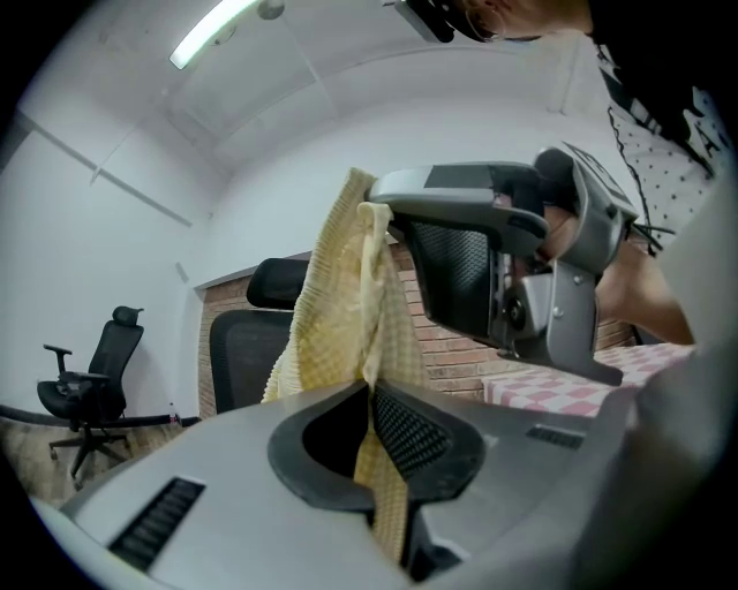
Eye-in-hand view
pixel <254, 218> depth (from camera) - 48.4 inches
pixel <384, 334> depth (from camera) - 4.4 inches
pixel <436, 332> depth (from camera) - 29.7 inches
pixel <397, 190> depth (from camera) - 3.9 inches
pixel <369, 367> depth (from camera) - 4.3 inches
pixel <340, 348> depth (from camera) - 4.5 inches
pixel <348, 277> observed depth - 4.8 inches
